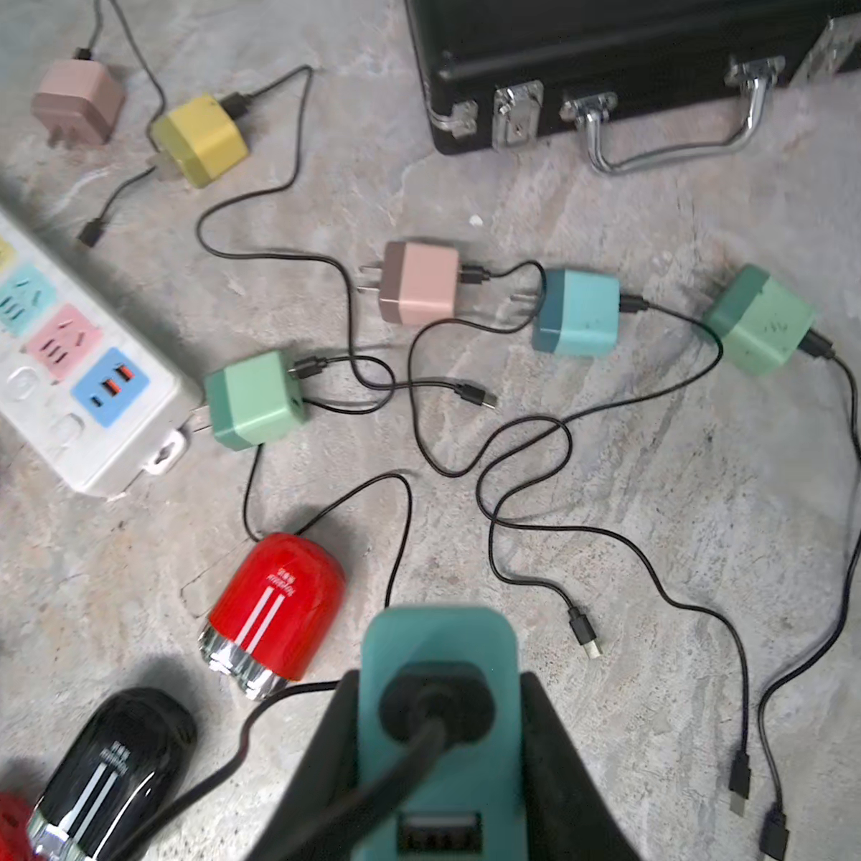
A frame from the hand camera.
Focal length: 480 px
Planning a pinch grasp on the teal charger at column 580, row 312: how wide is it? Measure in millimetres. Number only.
44

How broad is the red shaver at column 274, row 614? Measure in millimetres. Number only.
53

